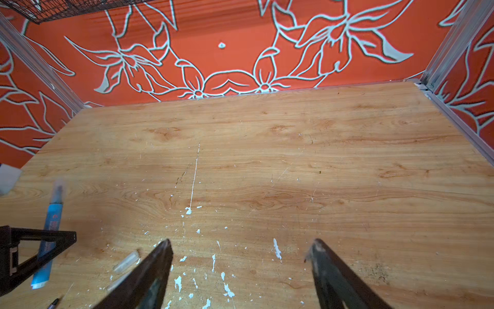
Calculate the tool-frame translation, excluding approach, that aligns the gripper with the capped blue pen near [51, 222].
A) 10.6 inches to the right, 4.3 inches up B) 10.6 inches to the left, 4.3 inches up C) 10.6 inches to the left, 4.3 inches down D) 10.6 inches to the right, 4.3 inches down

C)

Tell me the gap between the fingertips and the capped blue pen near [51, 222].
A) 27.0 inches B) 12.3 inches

B)

